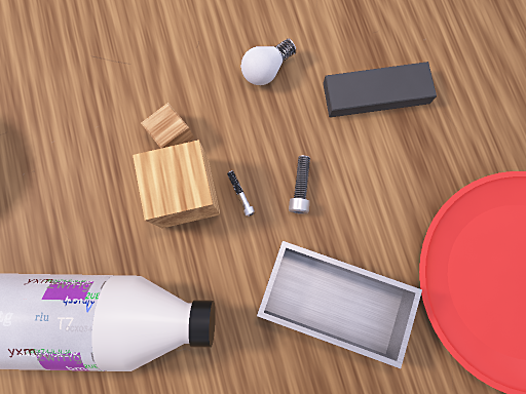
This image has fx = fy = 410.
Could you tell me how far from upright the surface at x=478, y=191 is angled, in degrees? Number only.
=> 59
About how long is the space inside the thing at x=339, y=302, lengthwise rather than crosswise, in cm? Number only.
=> 9.3
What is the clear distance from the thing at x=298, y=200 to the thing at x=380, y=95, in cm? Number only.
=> 4.0
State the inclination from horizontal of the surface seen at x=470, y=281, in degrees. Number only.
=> 0
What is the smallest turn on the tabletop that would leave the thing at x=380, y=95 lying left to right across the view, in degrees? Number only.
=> 8
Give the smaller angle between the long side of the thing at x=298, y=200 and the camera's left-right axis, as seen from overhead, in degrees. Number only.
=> 83
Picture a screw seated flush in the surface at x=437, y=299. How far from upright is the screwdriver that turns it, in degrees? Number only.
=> 24
